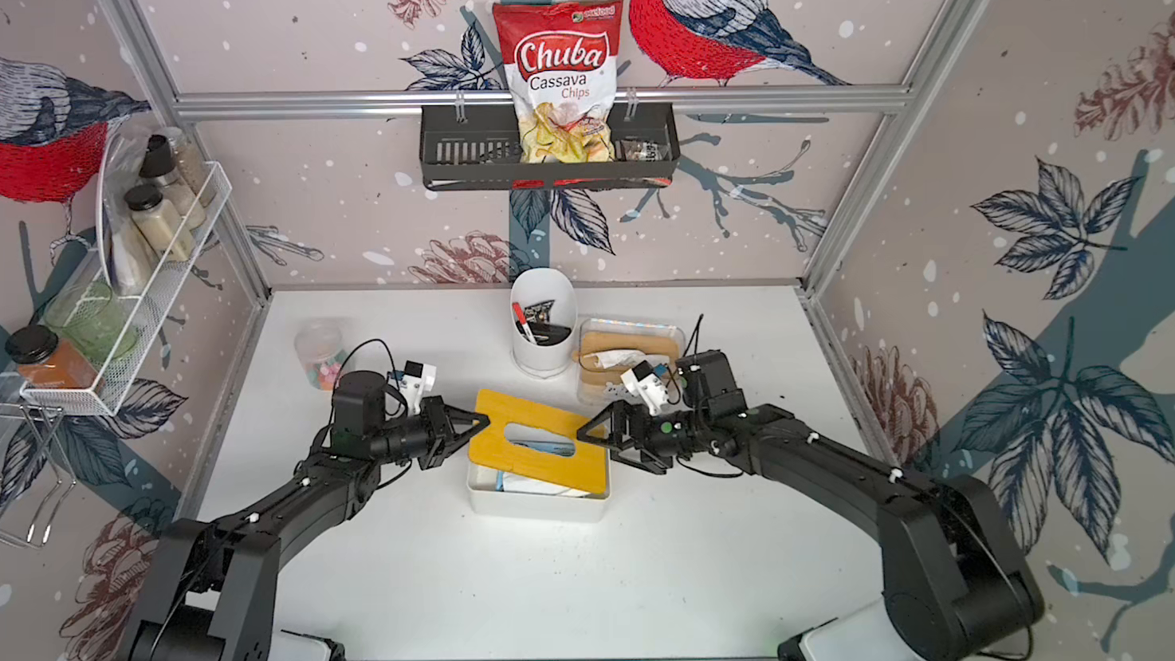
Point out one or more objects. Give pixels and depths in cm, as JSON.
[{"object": "white pen holder cup", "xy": [543, 300], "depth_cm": 105.1}]
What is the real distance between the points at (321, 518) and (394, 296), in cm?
69.6
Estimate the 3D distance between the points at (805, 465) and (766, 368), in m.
0.550
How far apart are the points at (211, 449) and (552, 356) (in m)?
0.639
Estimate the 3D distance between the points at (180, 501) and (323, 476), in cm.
51.0
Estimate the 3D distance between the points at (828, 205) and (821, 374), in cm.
34.3
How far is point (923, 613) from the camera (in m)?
0.453
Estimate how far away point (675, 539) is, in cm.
88.7
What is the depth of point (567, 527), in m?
0.897
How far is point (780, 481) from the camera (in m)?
0.622
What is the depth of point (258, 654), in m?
0.461
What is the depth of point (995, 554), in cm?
45.7
